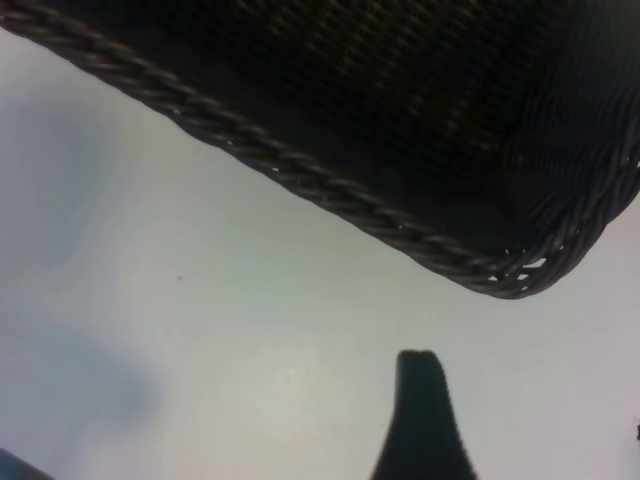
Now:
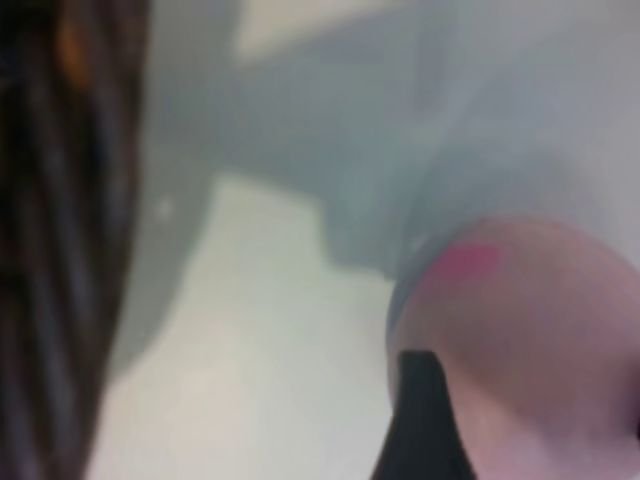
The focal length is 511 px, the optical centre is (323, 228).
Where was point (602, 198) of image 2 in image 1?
out of view
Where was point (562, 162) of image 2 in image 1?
out of view
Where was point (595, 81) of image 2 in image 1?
out of view
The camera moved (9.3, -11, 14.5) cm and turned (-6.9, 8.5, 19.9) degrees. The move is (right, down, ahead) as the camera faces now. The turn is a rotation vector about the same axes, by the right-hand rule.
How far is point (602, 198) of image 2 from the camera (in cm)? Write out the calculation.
In image 1: out of view, so can't triangulate
Estimated depth ≈ 19.3 cm
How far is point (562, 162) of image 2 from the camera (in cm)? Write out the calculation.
In image 1: out of view, so can't triangulate
Estimated depth ≈ 19.0 cm
